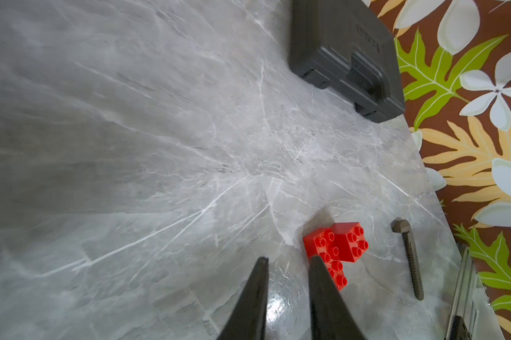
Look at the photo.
The gripper's remaining advance to be level with the dull grey metal bolt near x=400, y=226 is 8.5 inches.
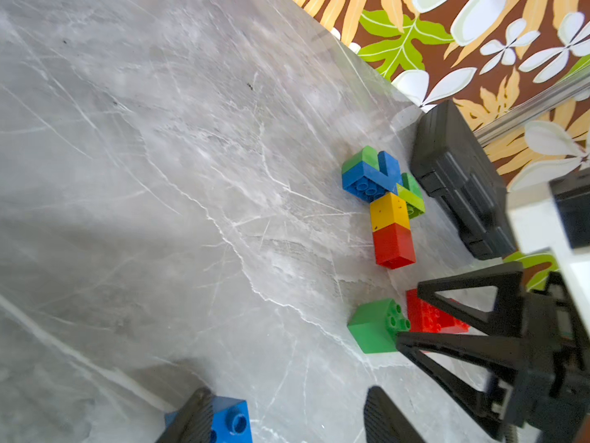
The gripper's remaining advance to be level with the green brick near x=377, y=322 is 5.0 inches.
